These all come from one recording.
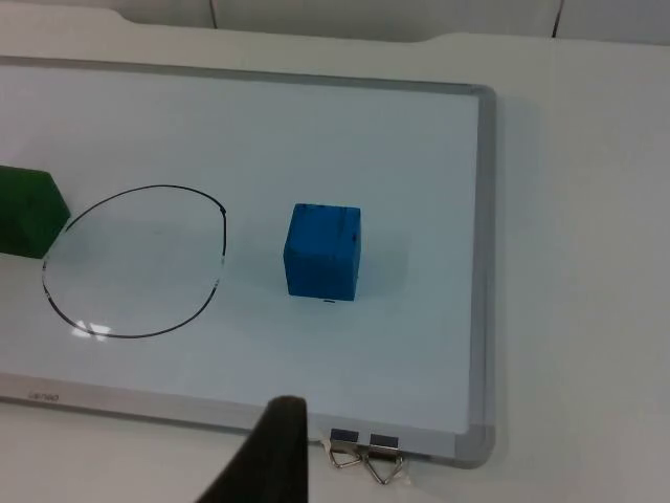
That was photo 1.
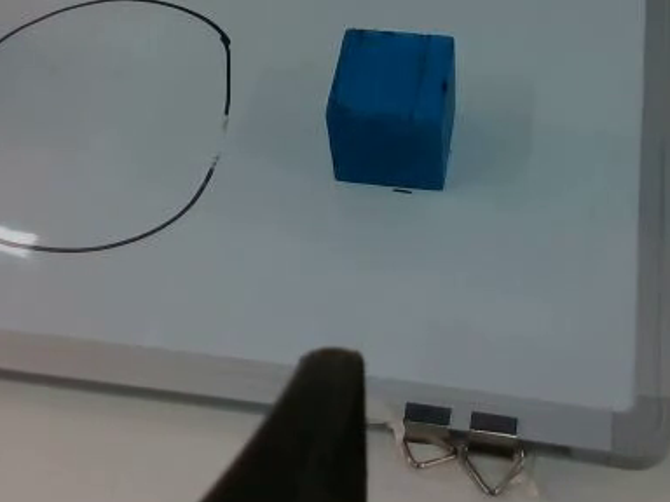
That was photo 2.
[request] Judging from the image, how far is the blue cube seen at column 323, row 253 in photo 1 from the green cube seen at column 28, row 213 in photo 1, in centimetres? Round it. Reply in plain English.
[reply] My estimate is 23 cm.
